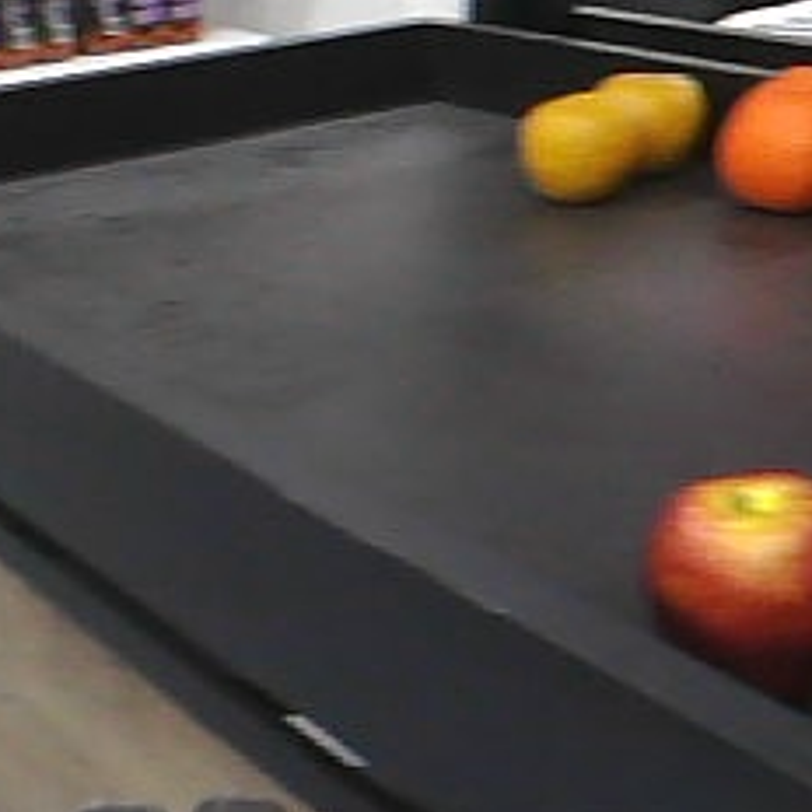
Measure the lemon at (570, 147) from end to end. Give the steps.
Physical size: about 8.7 cm
Opposite edges: (519, 147), (642, 147)
Size in the image = 642 - 519 = 123 px
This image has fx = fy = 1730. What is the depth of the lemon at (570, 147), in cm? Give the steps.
Distance from the camera = focal length * physical size / size in the image = 1730 * 8.7 / 123 = 122.4 cm
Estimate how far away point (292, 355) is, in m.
0.993
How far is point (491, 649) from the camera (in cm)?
56.6
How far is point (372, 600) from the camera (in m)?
0.619
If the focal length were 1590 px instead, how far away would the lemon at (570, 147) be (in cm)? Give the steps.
Distance from the camera = focal length * physical size / size in the image = 1590 * 8.7 / 123 = 112.5 cm
